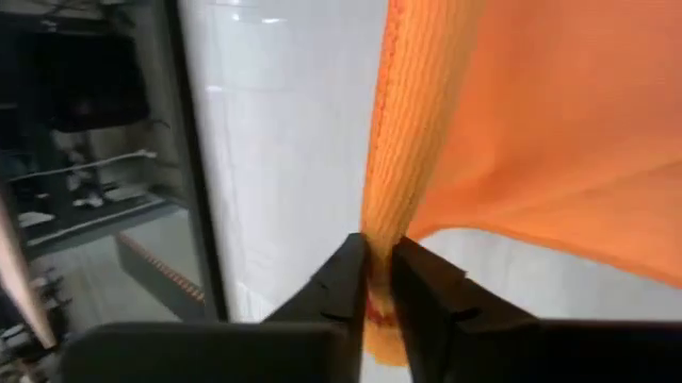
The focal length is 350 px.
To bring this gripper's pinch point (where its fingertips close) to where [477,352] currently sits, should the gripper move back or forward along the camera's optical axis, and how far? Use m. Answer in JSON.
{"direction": "back", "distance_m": 0.058}

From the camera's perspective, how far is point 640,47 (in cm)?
13.5

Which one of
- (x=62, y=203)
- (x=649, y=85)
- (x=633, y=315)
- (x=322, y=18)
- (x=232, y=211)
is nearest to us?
(x=649, y=85)

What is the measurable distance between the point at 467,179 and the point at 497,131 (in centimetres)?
2.8

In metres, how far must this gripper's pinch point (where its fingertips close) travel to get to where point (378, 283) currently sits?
0.014

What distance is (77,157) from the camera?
7.013 ft

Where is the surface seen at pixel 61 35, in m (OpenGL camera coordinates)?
(-1.502, 0.848, -1.814)

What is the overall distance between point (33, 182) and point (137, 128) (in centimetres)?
64.2

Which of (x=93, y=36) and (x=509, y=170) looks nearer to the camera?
(x=509, y=170)

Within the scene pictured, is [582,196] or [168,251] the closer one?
[582,196]

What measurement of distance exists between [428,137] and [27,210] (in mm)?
2697

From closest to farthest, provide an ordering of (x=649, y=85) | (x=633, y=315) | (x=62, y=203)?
(x=649, y=85) < (x=633, y=315) < (x=62, y=203)

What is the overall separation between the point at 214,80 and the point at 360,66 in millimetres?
158

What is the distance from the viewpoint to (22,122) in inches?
71.35

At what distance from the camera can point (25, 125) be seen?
71.53 inches

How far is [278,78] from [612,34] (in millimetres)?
203

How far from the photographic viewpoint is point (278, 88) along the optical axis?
267mm

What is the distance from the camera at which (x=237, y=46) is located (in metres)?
0.280

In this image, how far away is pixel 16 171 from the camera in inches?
75.37

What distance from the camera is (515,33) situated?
15.5cm

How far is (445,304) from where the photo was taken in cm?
6.3

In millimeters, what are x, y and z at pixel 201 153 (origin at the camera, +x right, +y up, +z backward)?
(-147, 43, -356)

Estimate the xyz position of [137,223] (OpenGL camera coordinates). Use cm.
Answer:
(-132.6, -18.7, -220.6)

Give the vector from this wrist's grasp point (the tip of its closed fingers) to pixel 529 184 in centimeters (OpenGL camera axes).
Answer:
(7.8, 2.4, -5.4)

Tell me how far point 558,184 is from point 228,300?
37.7 centimetres

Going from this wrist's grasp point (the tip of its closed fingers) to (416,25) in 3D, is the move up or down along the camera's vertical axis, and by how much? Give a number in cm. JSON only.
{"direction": "up", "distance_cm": 6.1}

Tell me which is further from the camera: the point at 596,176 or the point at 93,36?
the point at 93,36
